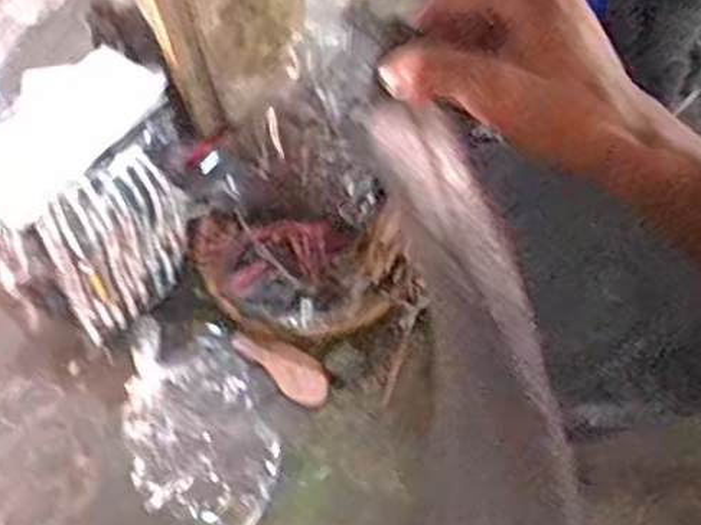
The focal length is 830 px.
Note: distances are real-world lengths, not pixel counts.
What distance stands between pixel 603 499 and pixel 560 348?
28.1 cm

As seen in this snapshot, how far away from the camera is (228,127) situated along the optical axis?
185.3 centimetres

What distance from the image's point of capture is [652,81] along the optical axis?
202.6cm

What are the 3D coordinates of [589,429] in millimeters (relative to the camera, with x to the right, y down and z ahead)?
(430, 300, 1476)

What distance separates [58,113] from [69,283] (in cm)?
36.5

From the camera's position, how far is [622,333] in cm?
144.9

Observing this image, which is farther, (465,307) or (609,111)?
(465,307)

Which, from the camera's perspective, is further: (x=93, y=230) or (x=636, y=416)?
(x=93, y=230)

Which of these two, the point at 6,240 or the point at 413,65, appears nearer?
the point at 413,65

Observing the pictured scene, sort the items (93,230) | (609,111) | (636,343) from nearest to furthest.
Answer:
(609,111) < (636,343) < (93,230)

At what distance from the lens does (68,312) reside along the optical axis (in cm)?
172.7

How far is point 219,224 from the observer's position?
177.4 cm

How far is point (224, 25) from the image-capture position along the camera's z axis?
1680 millimetres

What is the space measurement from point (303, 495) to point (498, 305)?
0.500m

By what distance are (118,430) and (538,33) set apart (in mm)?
1393

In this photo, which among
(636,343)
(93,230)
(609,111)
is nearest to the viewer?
(609,111)

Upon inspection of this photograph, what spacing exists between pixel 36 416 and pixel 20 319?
0.753ft

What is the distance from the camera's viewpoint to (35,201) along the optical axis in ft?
5.503

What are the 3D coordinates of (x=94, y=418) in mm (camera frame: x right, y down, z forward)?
(-494, 303, 1622)

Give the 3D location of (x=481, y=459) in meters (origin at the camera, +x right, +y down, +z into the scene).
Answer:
(0.239, 0.361, 1.509)

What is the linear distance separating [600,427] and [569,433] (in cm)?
5.7

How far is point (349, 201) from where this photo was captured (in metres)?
1.659

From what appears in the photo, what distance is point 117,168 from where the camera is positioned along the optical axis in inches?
63.45
